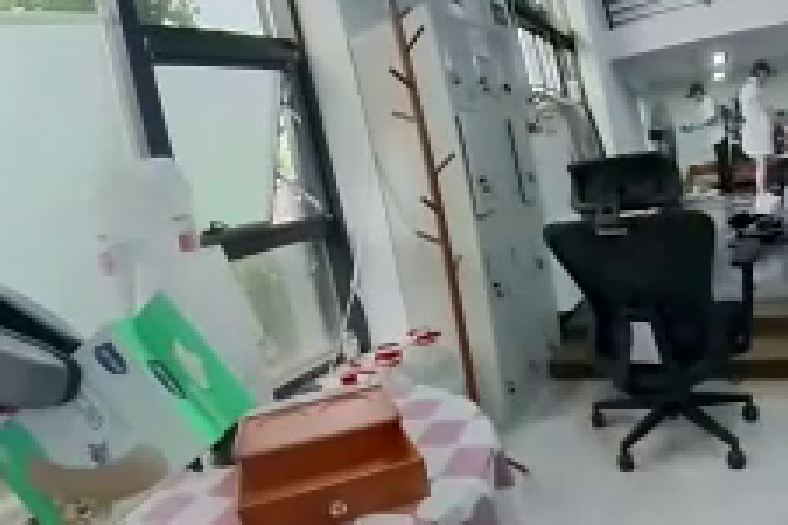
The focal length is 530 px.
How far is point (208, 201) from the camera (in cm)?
209.9
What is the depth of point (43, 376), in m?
0.216
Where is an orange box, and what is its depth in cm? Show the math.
Location: (330, 460)
Endpoints: (238, 482), (412, 443)
Size in pixels = √((412 - 238)² + (482 - 443)²) = 178 px
Actual size ≈ 25.7 cm
Distance = focal length · actual size / size in pixels = 530 · 25.7 / 178 = 76.5 cm
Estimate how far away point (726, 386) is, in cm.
205.2
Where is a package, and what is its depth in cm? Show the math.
Location: (159, 400)
Endpoints: (81, 383), (161, 481)
Size in pixels = √((161 - 81)² + (481 - 383)²) = 127 px
Actual size ≈ 5.7 cm
Distance = focal length · actual size / size in pixels = 530 · 5.7 / 127 = 23.8 cm
